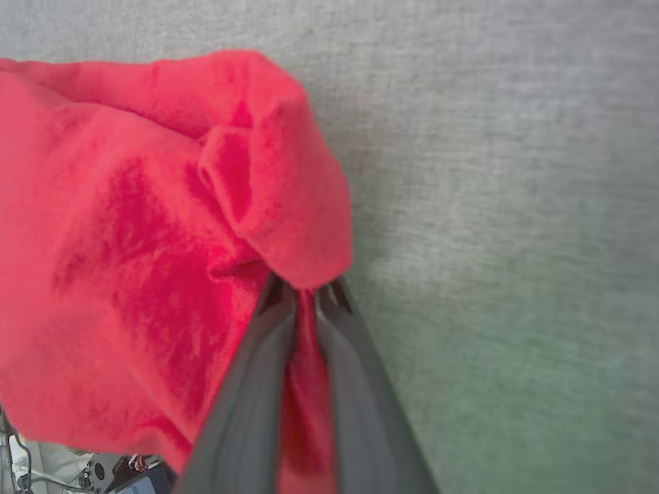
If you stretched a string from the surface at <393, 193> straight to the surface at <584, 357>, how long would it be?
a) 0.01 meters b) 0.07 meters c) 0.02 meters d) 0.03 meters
b)
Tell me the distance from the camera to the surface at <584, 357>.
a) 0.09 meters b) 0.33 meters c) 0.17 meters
a)
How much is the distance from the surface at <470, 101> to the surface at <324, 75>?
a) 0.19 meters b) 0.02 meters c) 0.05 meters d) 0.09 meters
c)
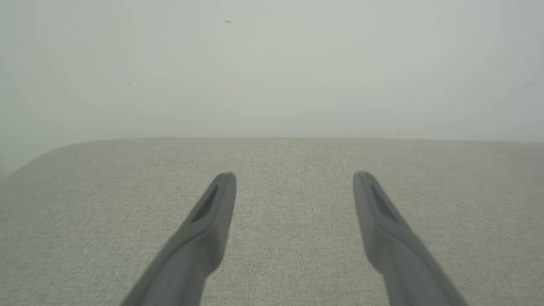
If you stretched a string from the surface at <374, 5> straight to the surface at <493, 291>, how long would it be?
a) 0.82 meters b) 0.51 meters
b)
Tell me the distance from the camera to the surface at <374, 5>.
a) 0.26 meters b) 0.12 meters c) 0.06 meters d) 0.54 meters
d)
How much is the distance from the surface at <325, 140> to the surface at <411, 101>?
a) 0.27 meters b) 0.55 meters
a)
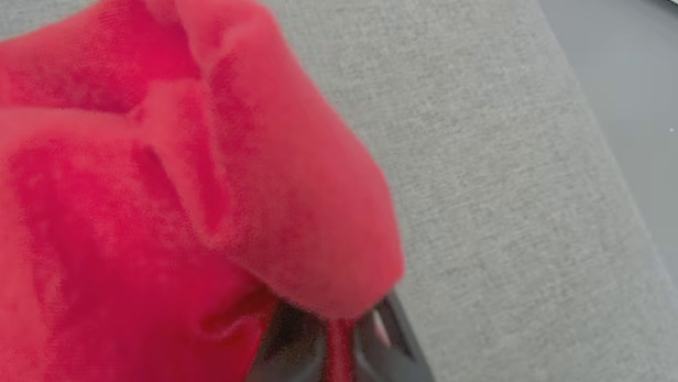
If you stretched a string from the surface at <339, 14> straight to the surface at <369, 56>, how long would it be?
0.02 meters.
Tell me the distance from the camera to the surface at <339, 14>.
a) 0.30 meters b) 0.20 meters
b)
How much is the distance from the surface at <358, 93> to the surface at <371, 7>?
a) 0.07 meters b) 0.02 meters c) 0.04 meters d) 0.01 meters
c)
